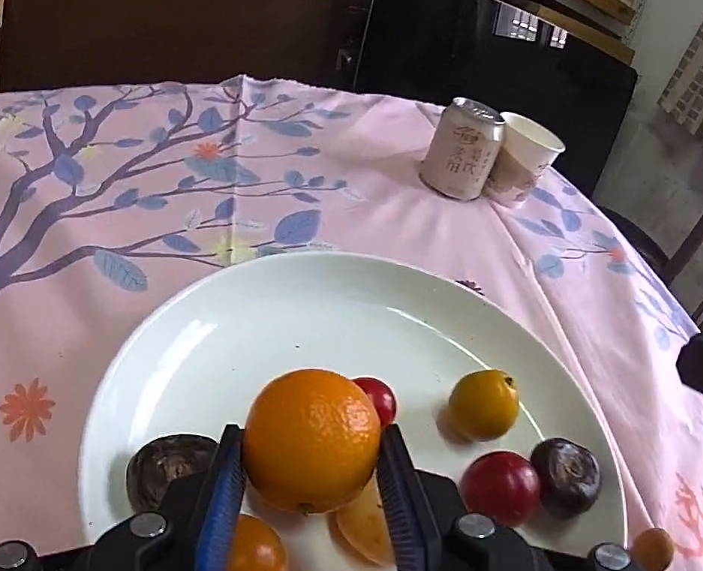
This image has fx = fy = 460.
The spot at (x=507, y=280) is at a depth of 36.3 centimeters.
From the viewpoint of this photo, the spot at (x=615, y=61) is 118.3 centimeters away.
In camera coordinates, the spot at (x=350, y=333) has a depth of 25.9 centimeters.
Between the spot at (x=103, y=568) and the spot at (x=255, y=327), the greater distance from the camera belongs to the spot at (x=255, y=327).
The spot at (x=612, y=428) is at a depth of 27.2 centimeters.
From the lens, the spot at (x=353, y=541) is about 16.0 centimeters away.
